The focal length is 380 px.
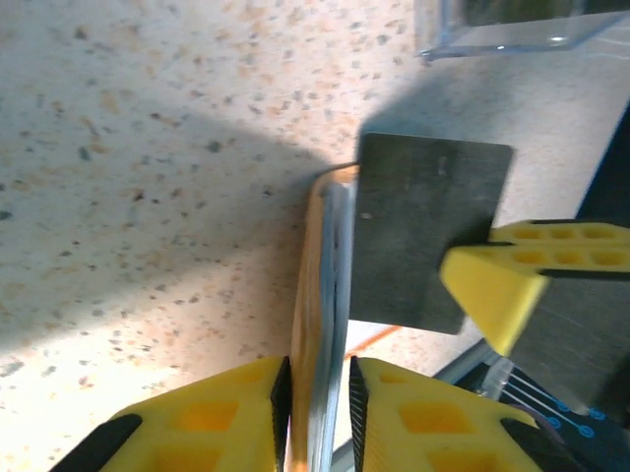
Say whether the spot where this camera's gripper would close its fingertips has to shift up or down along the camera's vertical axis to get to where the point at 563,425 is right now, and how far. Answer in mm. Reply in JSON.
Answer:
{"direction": "down", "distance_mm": 263}

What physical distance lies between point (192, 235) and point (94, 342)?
0.04 m

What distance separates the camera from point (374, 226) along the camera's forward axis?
15.4 cm

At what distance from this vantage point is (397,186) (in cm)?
14.6

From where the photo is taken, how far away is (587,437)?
572 millimetres

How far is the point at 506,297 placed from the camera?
131mm

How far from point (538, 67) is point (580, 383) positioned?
188mm

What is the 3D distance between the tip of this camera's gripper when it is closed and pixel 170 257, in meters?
0.05

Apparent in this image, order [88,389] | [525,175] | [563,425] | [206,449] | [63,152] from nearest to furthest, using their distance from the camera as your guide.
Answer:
1. [206,449]
2. [63,152]
3. [88,389]
4. [525,175]
5. [563,425]

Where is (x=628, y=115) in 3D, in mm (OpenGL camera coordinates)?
(424, 162, -512)

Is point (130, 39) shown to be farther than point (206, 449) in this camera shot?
Yes

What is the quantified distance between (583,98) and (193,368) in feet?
1.20

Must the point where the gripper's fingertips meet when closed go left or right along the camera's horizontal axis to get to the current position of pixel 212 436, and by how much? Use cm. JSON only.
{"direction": "left", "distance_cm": 1.7}

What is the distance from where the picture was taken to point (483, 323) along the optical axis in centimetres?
14.1

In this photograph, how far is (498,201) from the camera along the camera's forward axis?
0.14 m

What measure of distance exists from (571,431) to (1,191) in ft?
2.47

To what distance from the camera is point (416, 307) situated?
0.555 ft

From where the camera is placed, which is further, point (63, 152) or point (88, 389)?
point (88, 389)

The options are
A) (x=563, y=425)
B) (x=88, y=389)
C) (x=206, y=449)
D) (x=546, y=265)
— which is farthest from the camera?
(x=563, y=425)

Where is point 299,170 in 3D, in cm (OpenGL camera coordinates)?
(-0.5, 2.1, -12.6)

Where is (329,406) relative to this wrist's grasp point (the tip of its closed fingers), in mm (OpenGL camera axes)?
(2, -8, -2)

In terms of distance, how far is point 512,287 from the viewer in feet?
0.42

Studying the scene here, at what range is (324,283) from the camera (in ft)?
0.35

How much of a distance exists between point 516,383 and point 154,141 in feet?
2.37

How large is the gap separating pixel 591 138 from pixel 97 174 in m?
0.47

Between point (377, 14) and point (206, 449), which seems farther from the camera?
point (377, 14)

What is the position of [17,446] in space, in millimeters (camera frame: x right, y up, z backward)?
(-75, -53, -96)
